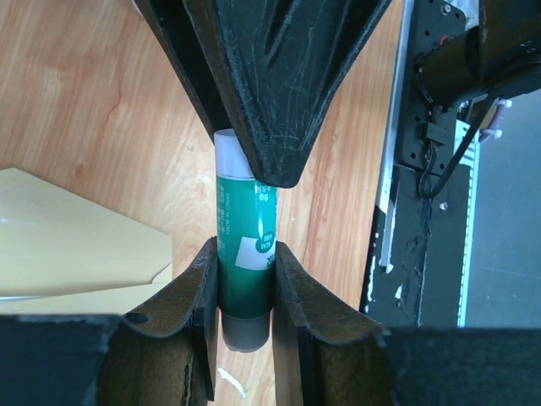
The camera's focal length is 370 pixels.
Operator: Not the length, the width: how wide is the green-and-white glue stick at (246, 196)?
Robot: 1.8 centimetres
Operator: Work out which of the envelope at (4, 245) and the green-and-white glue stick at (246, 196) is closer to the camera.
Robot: the green-and-white glue stick
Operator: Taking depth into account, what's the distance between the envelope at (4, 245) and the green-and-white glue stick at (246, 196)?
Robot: 21.2 centimetres
